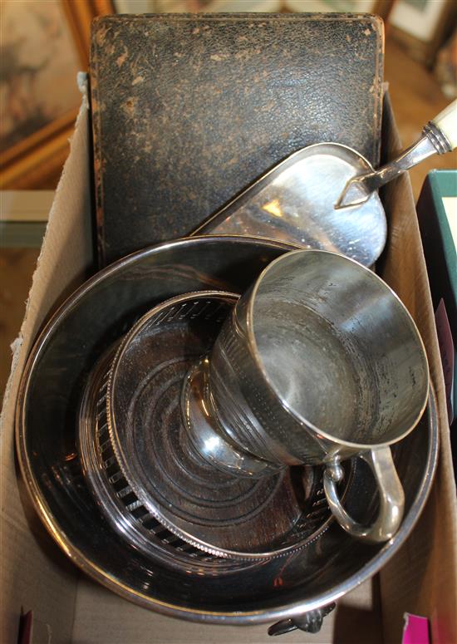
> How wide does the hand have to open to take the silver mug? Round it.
11 cm
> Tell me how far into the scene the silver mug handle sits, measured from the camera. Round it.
42 cm
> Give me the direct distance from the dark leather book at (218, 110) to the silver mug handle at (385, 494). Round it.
24 cm
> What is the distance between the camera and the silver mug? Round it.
49 cm
